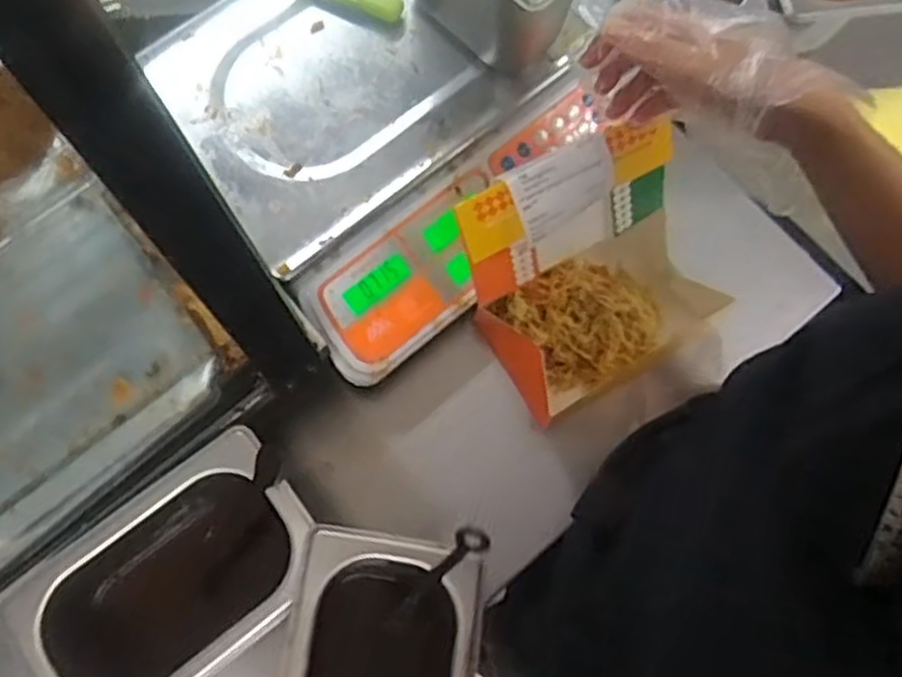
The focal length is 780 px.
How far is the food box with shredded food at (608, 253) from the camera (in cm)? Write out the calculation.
Edge pixels: (466, 254), (673, 136)
Actual size ≈ 18.3 cm
Size in pixels = sqrt((673 - 466)^2 + (254 - 136)^2) = 238 px
Depth = focal length * actual size / size in pixels = 780 * 18.3 / 238 = 60.0 cm
